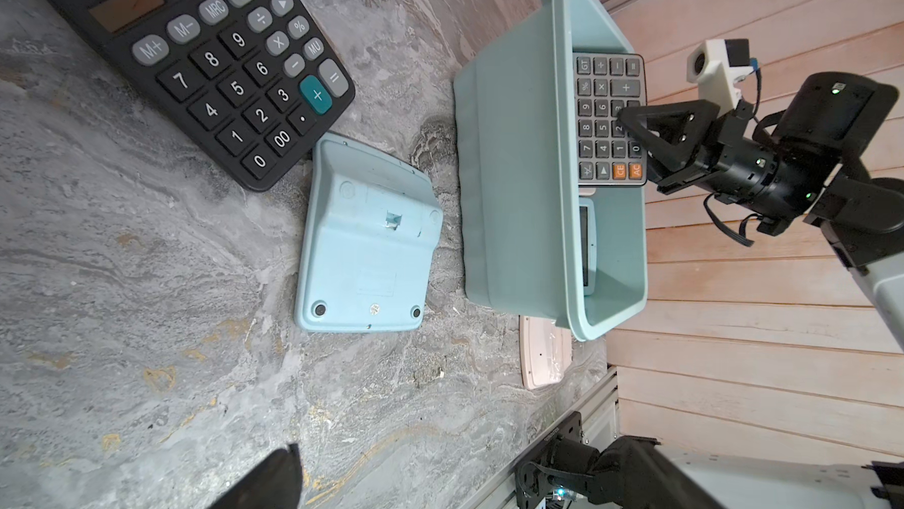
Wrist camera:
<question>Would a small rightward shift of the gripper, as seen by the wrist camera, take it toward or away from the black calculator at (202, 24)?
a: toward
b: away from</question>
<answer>b: away from</answer>
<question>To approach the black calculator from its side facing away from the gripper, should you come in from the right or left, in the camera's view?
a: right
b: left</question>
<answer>b: left</answer>
